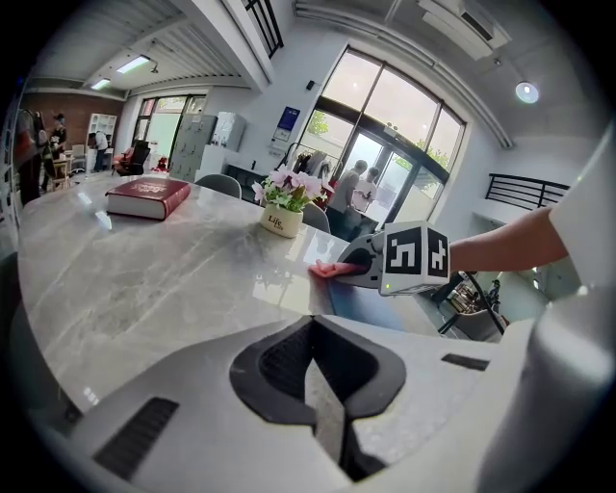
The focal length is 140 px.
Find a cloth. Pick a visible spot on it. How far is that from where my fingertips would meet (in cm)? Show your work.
Where the fingertips would meet: pixel (319, 311), depth: about 11.0 cm
Cloth: pixel (339, 202), depth: about 216.2 cm
Ahead = object depth - fingertip depth = 216.2 - 11.0 = 205.2 cm
Right of the fingertips: about 45.6 cm
Down from the fingertips: about -69.6 cm
Distance = sqrt(ahead^2 + right^2 + down^2) = sqrt(205.2^2 + 45.6^2 + (-69.6)^2) = 221.4 cm
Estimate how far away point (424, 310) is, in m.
0.344
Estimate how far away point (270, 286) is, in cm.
22.6
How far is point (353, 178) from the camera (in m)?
2.037
